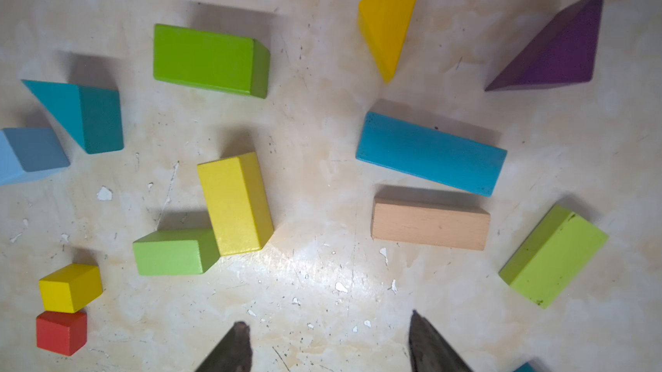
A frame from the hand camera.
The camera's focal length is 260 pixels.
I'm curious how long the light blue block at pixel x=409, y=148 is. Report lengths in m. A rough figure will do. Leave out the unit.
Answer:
0.09
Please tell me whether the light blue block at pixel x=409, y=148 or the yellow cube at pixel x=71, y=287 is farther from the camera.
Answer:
yellow cube
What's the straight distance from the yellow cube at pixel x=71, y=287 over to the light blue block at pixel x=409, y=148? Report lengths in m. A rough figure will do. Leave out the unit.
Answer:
0.27
